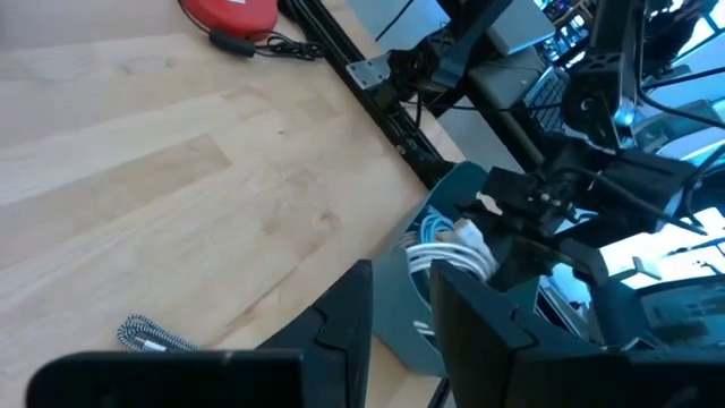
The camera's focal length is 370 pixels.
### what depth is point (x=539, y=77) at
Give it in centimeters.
100.6

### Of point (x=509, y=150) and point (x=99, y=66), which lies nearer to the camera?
point (x=99, y=66)

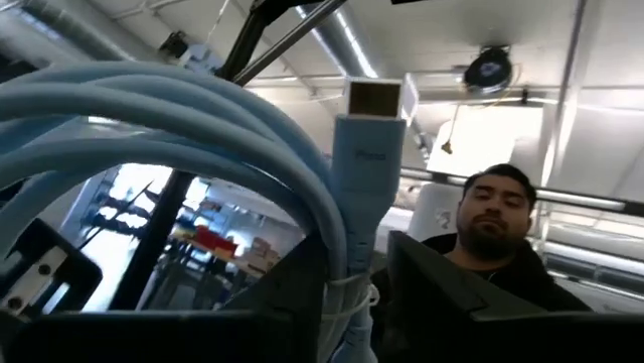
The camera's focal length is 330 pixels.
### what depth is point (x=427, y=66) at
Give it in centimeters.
260.4

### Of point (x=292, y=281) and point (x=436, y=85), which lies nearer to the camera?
point (x=292, y=281)

